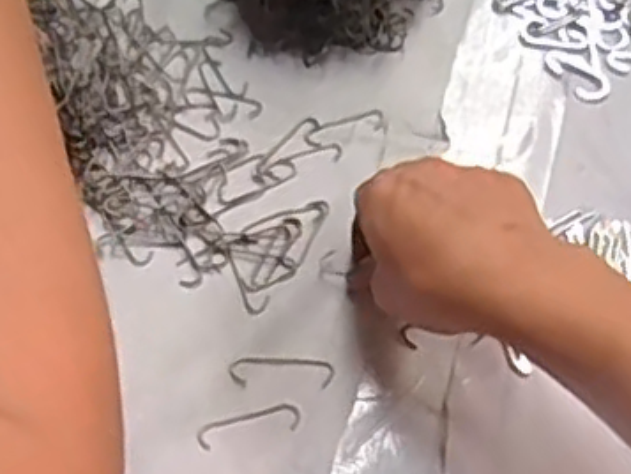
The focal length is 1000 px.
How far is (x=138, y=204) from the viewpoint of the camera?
19.00 inches

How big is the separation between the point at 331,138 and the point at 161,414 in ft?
0.537

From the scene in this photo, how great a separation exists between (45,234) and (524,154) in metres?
0.266

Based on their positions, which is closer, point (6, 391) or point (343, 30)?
point (6, 391)

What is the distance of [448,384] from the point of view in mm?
433

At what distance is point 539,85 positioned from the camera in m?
0.517

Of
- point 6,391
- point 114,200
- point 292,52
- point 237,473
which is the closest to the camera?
point 6,391

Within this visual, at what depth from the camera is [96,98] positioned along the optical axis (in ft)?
1.686

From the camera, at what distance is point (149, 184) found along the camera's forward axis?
0.489 m

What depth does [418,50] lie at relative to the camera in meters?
0.532

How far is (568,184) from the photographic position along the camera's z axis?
487 millimetres

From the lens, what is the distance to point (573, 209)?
1.577 ft

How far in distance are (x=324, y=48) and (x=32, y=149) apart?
0.228 metres

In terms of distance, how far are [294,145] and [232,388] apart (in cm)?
13.2

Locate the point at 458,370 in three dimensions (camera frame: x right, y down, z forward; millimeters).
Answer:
(63, 59, 437)

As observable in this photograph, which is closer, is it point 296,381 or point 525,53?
point 296,381

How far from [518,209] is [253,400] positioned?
0.464 feet

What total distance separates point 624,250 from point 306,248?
0.150 meters

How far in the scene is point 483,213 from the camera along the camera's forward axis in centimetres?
37.1

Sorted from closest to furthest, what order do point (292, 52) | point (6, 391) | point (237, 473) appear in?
point (6, 391), point (237, 473), point (292, 52)

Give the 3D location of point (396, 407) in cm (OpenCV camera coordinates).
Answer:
(3.5, 7.4, 42.8)

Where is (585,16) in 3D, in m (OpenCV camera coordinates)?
(0.146, -0.119, 0.537)
